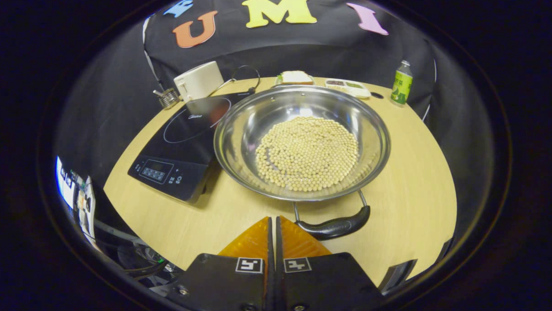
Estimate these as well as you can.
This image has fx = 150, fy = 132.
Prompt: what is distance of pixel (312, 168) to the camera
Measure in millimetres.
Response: 222 millimetres

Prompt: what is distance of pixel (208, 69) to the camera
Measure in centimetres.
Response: 47.6 centimetres

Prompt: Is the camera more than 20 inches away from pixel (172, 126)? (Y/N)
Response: N

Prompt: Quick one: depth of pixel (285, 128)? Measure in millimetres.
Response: 285 millimetres

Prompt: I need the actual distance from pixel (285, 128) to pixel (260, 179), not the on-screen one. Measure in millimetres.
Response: 132 millimetres

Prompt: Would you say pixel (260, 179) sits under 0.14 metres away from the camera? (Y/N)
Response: N

